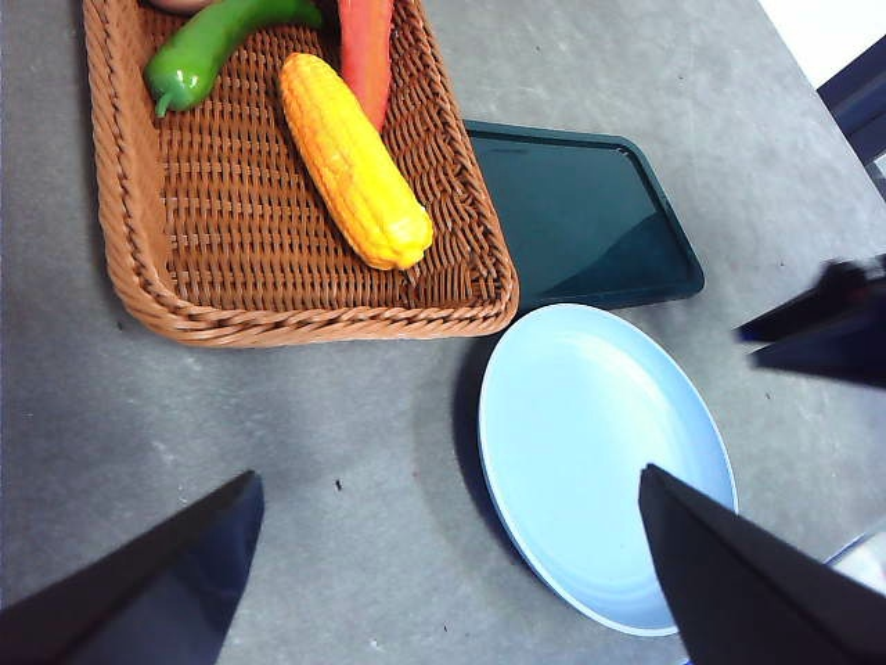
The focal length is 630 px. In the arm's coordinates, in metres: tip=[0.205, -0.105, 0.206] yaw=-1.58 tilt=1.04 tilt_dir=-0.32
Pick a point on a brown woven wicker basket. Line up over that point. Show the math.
Brown woven wicker basket: pixel (132, 207)
Going straight down, the gripper lands at: (245, 638)
Gap right in the picture ≈ -0.085 m
Gap up in the picture ≈ 0.138 m
Picture right, in the arm's axes = (cos(yaw), sin(yaw)) = (cos(-1.58), sin(-1.58)) = (-0.009, -1.000)
Picture up, in the arm's axes = (-sin(yaw), cos(yaw)) = (1.000, -0.009)
Move = gap right · picture right + gap up · picture up = -0.085 · (-0.009, -1.000) + 0.138 · (1.000, -0.009) = (0.139, 0.084) m
Goal = tip + move = (0.205, -0.105) + (0.139, 0.084) = (0.344, -0.021) m
Length of the move = √(0.139² + 0.084²) = 0.162 m
Lined up before moving (within 0.02 m)? 0.162 ≥ 0.02, so no
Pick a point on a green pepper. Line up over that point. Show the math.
Green pepper: pixel (208, 49)
Going straight down, the gripper lands at: (245, 638)
Gap right in the picture ≈ -0.081 m
Gap up in the picture ≈ 0.270 m
Picture right, in the arm's axes = (cos(yaw), sin(yaw)) = (cos(-1.58), sin(-1.58)) = (-0.009, -1.000)
Picture up, in the arm's axes = (-sin(yaw), cos(yaw)) = (1.000, -0.009)
Move = gap right · picture right + gap up · picture up = -0.081 · (-0.009, -1.000) + 0.270 · (1.000, -0.009) = (0.271, 0.079) m
Goal = tip + move = (0.205, -0.105) + (0.271, 0.079) = (0.476, -0.026) m
Length of the move = √(0.271² + 0.079²) = 0.282 m
Lined up before moving (within 0.02 m)? 0.282 ≥ 0.02, so no
